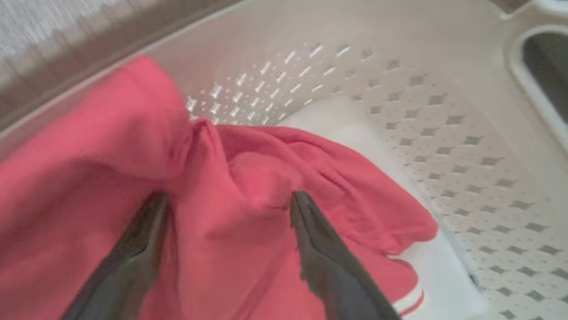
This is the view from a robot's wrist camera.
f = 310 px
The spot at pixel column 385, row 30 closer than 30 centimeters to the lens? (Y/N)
Y
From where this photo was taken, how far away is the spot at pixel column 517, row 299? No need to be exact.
Approx. 18 centimeters
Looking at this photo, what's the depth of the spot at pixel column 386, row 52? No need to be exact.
Approx. 15 centimeters
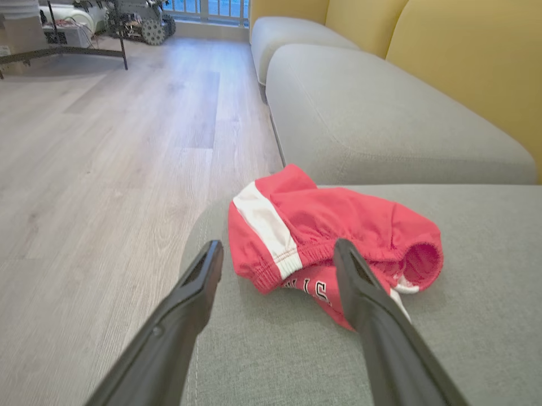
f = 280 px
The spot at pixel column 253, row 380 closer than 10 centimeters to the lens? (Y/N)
N
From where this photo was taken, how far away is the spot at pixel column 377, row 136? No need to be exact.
Approx. 61 centimeters
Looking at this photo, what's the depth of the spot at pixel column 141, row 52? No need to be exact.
Approx. 235 centimeters
